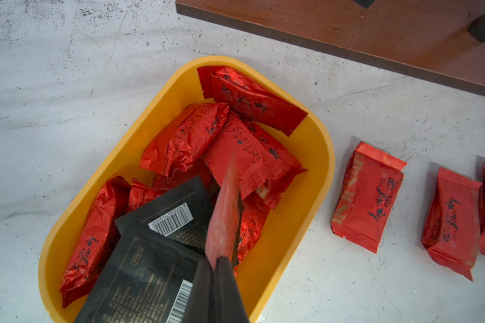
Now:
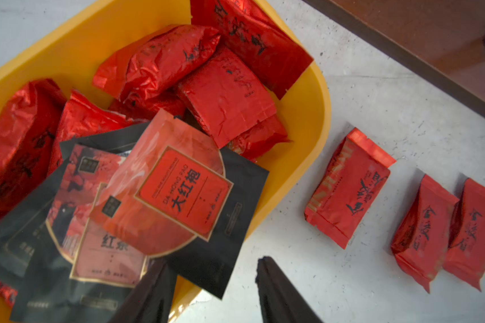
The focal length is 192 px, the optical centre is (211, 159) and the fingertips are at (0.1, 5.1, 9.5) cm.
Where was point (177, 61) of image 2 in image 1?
[202, 136]
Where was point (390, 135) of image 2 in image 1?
[397, 137]
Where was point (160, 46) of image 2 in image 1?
[187, 128]
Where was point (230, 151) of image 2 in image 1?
[258, 195]
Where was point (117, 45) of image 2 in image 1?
[154, 132]
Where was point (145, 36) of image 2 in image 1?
[173, 120]
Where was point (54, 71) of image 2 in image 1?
[120, 166]
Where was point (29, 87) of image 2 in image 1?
[106, 185]
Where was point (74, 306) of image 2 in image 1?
out of view
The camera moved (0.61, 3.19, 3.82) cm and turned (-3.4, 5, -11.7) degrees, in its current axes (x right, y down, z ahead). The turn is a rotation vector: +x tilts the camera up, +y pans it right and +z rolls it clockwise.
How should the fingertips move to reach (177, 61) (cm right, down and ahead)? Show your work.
Match in image 1: (202, 136)
Lens distortion: small, but non-square pixels can throw off triangulation
Estimated depth ~ 12.6 cm
Right of the camera ~ -2.3 cm
Down from the camera ~ -6.0 cm
Offset = (right, down, depth) - fingertips = (-2.3, -6.0, 12.6) - (0.1, 5.1, 9.5) = (-2.4, -11.1, 3.1) cm
Would closing now pinch that exact spot? no
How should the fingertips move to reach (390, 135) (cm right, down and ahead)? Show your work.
Match in image 1: (397, 137)
Lens distortion: small
Corrected for the turn = (397, 137) rotated by (3.4, -5, 11.7) degrees = (369, 161)
Parallax in y = 161 - 135 = 26 px
Pixels from centre = 161 - 159 = 2 px
Depth = (focal length * move down - pixels from centre * move ahead) / parallax = (192 * 3.19 - 2 * 3.82) / 26 = (612.48 - 7.64) / 26 = 604.84 / 26 = 23.3 cm
Right of the camera ~ 21.8 cm
Down from the camera ~ -2.7 cm
Offset = (right, down, depth) - fingertips = (21.8, -2.7, 23.3) - (0.1, 5.1, 9.5) = (21.7, -7.8, 13.8) cm
Would closing now pinch that exact spot? no
